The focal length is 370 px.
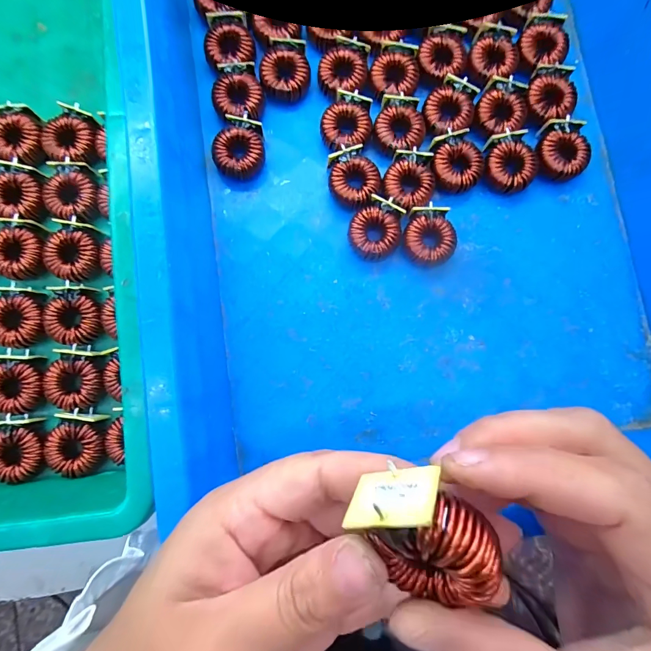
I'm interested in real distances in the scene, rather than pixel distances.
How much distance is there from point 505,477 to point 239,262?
0.718 feet

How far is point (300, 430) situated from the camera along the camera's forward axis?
0.254 metres

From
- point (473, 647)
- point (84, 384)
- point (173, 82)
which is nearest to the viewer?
point (473, 647)

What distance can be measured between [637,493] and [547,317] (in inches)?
7.87

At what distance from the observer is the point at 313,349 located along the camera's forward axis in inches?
10.29

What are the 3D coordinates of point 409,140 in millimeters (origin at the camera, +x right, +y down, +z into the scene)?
(60, -133, 264)

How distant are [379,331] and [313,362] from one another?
52 mm

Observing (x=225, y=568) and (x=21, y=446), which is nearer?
(x=225, y=568)

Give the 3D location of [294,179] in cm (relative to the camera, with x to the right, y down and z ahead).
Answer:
(-2.3, -10.8, 27.3)

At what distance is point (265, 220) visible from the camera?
270mm

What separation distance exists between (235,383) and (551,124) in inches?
11.42

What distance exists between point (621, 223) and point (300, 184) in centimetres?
23.8

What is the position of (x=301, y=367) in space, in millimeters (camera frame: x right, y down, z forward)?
(-17, 30, 260)

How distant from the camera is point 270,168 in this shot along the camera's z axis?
0.274m

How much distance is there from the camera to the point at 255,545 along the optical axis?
11.9 cm

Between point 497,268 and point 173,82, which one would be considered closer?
point 173,82

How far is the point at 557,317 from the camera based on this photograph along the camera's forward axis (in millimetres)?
265

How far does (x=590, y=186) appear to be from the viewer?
0.275m

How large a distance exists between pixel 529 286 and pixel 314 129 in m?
0.197

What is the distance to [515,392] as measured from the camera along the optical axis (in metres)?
0.258

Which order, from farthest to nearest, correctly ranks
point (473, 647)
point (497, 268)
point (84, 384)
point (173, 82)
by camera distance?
point (497, 268)
point (84, 384)
point (173, 82)
point (473, 647)

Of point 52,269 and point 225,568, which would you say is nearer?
point 225,568

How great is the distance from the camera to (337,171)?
259 mm
